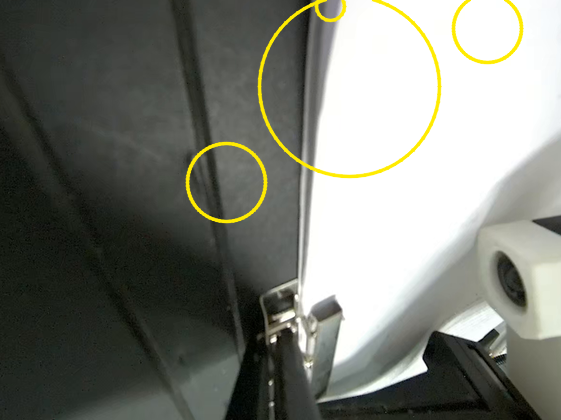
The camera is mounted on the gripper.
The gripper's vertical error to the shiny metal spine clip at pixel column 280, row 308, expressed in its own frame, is 10 mm up.
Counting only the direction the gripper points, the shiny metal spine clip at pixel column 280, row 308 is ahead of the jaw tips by 6 mm.
